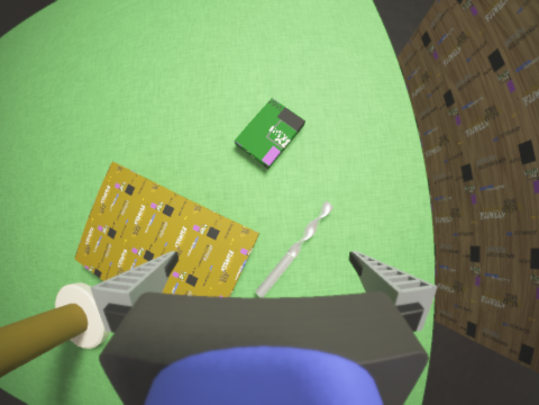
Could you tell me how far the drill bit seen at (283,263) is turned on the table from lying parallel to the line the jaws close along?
51 degrees

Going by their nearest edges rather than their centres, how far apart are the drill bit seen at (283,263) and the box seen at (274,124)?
2.8 inches

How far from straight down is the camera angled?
6 degrees

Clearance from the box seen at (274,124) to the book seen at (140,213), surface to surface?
2.7 inches

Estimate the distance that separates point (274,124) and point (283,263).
5.9 inches

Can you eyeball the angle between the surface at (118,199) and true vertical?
90 degrees

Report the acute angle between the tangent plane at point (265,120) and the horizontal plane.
0 degrees

